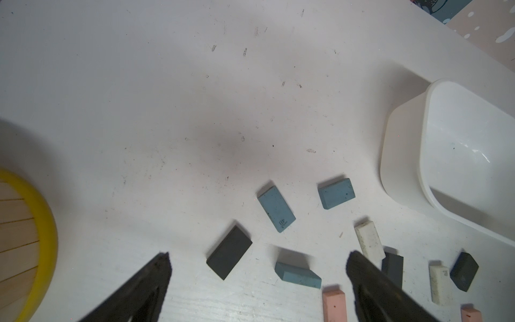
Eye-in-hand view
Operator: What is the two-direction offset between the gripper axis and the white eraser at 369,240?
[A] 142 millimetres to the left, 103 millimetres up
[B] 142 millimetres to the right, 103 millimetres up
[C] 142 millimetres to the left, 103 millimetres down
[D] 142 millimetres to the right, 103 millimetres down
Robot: D
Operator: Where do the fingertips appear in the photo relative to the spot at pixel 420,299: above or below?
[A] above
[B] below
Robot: A
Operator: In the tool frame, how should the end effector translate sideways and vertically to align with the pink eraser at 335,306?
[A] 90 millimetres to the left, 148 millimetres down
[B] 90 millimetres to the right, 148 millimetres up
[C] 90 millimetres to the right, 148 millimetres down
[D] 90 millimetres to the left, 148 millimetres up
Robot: C
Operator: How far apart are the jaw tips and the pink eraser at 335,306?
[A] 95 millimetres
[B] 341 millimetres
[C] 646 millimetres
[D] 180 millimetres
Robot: D
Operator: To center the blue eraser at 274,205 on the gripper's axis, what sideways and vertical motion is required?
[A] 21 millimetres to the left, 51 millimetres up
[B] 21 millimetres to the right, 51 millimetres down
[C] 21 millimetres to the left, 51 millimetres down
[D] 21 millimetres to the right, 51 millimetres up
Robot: B
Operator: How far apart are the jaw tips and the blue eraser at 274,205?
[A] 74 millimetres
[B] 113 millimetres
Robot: B
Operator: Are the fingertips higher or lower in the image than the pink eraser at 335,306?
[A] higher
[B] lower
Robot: A
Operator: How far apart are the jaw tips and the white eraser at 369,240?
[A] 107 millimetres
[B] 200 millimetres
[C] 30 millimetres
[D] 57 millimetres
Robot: B
